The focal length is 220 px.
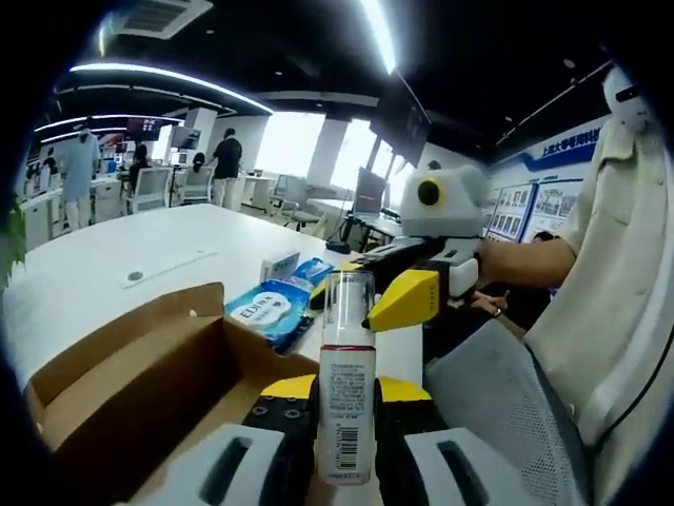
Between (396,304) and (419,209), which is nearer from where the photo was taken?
(396,304)

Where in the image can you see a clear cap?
[349, 306]

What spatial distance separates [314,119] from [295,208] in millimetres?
2793

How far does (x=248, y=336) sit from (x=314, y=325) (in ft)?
0.63

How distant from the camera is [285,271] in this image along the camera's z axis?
0.49 meters

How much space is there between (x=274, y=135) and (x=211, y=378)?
5.53 m

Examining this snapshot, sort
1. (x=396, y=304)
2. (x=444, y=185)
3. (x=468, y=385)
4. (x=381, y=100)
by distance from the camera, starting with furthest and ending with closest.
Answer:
(x=381, y=100)
(x=468, y=385)
(x=444, y=185)
(x=396, y=304)

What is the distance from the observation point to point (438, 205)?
175mm

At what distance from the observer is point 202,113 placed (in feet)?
11.75

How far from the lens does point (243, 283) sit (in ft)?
1.47

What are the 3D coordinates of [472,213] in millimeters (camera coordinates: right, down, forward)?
(106, -52, 162)

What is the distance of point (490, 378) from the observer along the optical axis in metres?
0.24

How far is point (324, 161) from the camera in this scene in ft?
14.07

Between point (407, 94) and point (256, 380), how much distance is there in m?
1.22

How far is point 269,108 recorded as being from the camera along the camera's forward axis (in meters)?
3.88

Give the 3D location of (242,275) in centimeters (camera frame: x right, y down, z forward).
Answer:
(-24.3, 0.2, 47.5)

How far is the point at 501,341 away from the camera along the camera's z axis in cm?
26.0

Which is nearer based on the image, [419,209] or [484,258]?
[419,209]
